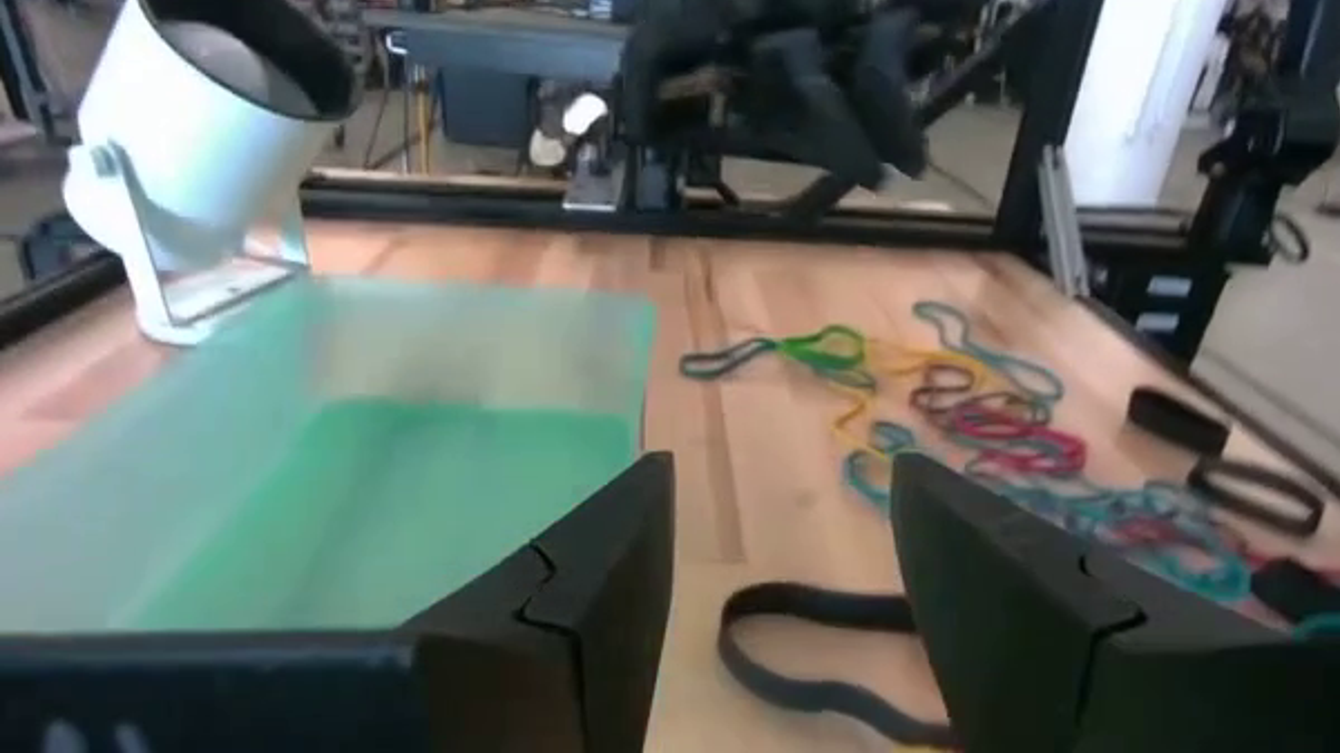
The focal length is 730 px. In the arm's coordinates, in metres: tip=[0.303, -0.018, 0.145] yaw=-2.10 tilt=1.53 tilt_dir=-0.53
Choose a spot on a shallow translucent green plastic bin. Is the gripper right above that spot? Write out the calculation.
Shallow translucent green plastic bin: pixel (340, 459)
Going straight down, the gripper lands: below the image
Offset right in the image ≈ -0.179 m
Offset up in the image ≈ 0.201 m
Image right, in the arm's axes = (cos(yaw), sin(yaw)) = (cos(-2.10), sin(-2.10)) = (-0.505, -0.863)
Image up, in the arm's axes = (-sin(yaw), cos(yaw)) = (0.863, -0.505)
Move = offset right × image right + offset up × image up = -0.179 × (-0.505, -0.863) + 0.201 × (0.863, -0.505) = (0.264, 0.053) m
Target = tip + move = (0.303, -0.018) + (0.264, 0.053) = (0.567, 0.035) m
Distance to move = √(0.264² + 0.053²) = 0.269 m
Lined up (within 0.02 m)? 0.269 ≥ 0.02, so no
